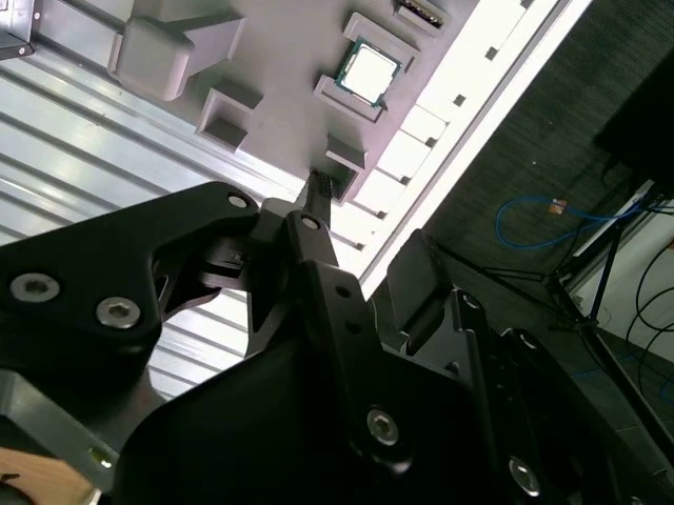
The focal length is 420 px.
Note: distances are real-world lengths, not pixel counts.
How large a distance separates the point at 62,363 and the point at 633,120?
56.24 inches

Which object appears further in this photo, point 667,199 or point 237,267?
point 667,199

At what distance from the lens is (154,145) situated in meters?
0.366

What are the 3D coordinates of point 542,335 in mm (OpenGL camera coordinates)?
(786, -327, -1574)

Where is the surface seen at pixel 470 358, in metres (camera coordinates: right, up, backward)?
(0.030, -0.025, -0.093)

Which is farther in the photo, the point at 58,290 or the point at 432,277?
the point at 432,277

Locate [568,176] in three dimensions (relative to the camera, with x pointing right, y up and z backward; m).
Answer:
(0.701, 0.220, -1.250)

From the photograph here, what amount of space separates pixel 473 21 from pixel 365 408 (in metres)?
0.321

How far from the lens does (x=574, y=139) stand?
1.191 meters

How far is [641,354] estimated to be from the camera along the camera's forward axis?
4.778 feet

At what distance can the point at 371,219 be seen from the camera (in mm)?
398

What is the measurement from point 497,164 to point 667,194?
16.52 inches

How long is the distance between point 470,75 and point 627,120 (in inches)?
43.23

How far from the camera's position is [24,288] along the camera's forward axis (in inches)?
2.48

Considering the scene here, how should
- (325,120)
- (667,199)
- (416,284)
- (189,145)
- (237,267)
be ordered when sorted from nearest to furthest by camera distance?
(237,267) < (416,284) < (325,120) < (189,145) < (667,199)

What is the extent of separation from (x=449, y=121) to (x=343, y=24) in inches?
4.51

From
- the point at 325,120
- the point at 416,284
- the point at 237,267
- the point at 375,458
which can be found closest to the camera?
the point at 375,458

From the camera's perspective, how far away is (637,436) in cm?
190.6

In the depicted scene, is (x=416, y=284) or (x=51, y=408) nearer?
(x=51, y=408)

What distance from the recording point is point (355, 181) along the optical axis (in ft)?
1.072

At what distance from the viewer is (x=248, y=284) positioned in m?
0.120

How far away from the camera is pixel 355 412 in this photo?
65 mm

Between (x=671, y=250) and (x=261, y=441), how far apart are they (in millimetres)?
1540
